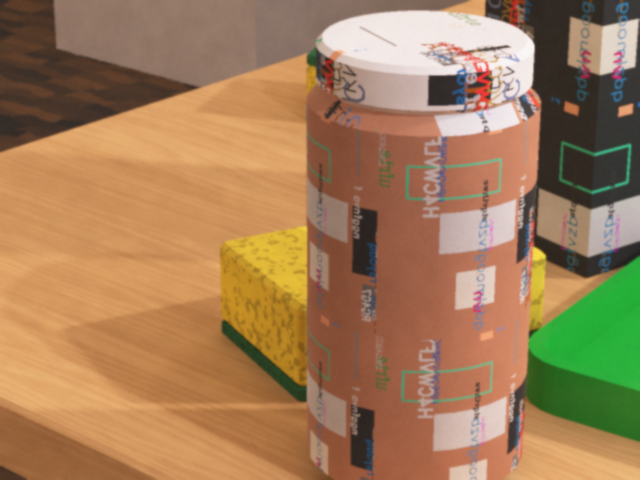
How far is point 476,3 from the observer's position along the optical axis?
3.832 feet

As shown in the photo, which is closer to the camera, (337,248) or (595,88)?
(337,248)

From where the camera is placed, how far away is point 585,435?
23.90 inches

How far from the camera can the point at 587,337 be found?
26.19 inches

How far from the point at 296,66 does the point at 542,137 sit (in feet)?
1.04

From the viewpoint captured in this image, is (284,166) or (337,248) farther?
(284,166)

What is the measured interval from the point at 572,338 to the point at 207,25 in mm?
2941

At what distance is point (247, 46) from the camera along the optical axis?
3.48 m

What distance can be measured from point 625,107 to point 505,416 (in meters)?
0.20

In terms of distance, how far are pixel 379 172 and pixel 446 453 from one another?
9.7 centimetres

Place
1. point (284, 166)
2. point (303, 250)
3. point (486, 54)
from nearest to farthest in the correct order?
point (486, 54) < point (303, 250) < point (284, 166)

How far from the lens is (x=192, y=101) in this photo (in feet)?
3.17

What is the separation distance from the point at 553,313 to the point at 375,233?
0.20 meters

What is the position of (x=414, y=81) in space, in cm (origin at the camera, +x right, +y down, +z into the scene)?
(2.8, -4.7, 50.6)

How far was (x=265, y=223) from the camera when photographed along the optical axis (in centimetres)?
79.4

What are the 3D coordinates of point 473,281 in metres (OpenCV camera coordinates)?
(0.047, 0.013, 0.530)

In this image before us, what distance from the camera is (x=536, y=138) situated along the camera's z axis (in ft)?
1.76

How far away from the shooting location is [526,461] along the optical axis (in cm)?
59.0

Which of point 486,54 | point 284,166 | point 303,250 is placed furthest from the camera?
point 284,166

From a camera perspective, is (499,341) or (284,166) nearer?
(499,341)

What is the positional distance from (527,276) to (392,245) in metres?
0.05

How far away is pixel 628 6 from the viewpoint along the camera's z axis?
0.70m

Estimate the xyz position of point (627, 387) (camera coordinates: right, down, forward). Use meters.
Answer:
(0.107, 0.051, 0.598)
